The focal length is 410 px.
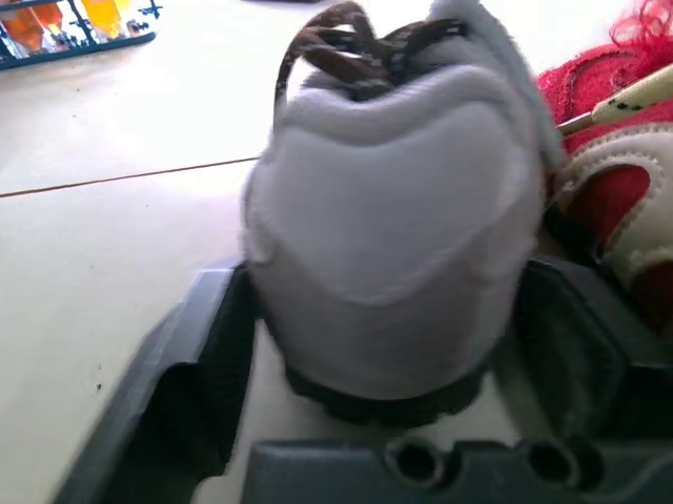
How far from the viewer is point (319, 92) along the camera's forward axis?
0.069 meters

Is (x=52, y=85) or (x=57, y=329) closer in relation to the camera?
(x=57, y=329)

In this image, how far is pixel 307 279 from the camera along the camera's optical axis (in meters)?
0.067

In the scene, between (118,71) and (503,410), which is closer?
(503,410)

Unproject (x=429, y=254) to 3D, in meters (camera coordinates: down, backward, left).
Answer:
(0.001, -0.061, -0.014)

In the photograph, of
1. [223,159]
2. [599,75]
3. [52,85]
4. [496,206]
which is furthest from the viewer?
[52,85]

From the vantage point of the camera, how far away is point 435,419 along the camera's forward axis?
0.081 meters

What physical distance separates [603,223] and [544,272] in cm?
2.9

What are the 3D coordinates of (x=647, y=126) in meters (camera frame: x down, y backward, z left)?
(-0.026, -0.084, -0.065)

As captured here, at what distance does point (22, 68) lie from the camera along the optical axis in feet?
1.106

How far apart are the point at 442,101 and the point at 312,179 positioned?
23mm

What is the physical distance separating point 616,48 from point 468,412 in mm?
93

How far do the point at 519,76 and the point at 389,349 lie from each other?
0.055 meters

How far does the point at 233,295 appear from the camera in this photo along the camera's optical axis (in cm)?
7.3

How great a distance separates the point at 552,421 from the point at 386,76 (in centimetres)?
7.0

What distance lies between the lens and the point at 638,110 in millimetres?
85

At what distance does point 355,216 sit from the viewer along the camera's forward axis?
0.063 meters

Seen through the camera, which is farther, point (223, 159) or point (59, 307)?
point (223, 159)

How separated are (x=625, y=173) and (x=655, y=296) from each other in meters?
0.026

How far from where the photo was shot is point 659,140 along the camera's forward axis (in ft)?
0.265

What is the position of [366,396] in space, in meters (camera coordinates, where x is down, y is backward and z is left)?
(0.028, -0.079, -0.006)

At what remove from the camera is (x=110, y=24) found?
34.5 centimetres

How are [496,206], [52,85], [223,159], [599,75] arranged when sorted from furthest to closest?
1. [52,85]
2. [223,159]
3. [599,75]
4. [496,206]
